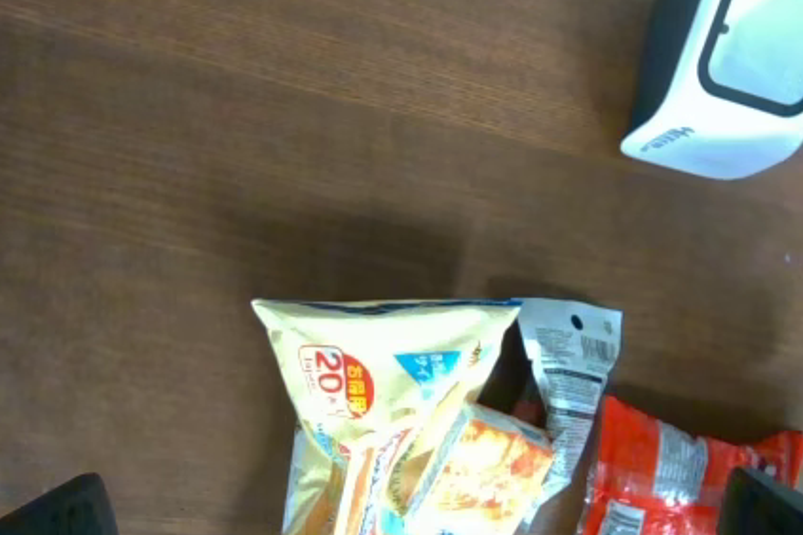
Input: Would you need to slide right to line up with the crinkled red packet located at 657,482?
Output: yes
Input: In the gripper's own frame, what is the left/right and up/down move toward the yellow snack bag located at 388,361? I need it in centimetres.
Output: 1.5 cm left, 8.4 cm down
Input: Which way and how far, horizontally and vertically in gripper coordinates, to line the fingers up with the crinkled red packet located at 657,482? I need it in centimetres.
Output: 13.3 cm right, 17.9 cm down
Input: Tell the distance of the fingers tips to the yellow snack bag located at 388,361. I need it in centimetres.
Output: 19.1 cm
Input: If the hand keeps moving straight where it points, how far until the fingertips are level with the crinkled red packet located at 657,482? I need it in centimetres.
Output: 19.3 cm
